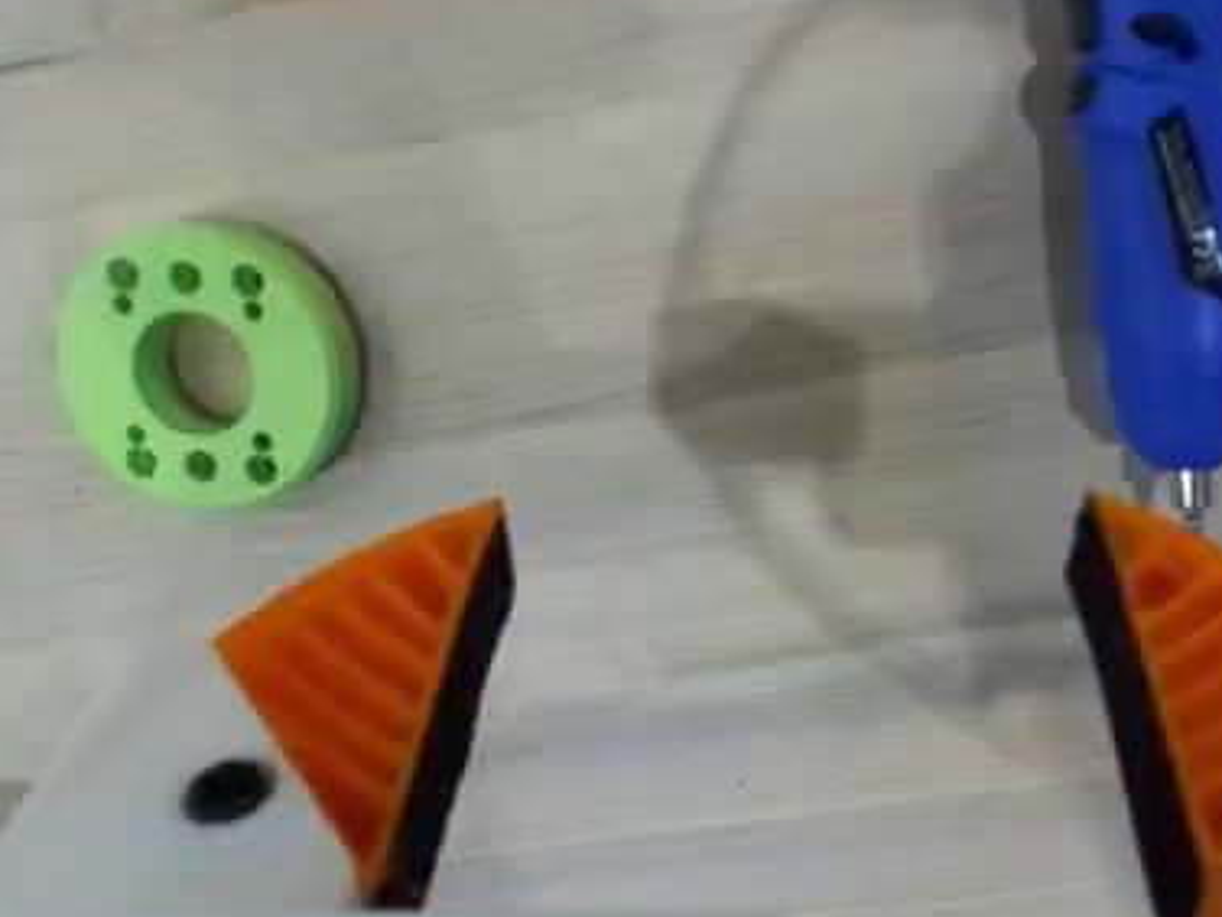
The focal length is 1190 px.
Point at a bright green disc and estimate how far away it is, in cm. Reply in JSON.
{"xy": [190, 268], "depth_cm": 35.6}
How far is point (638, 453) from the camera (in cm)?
37.5
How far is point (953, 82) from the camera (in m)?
0.340
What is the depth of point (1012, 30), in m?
0.336
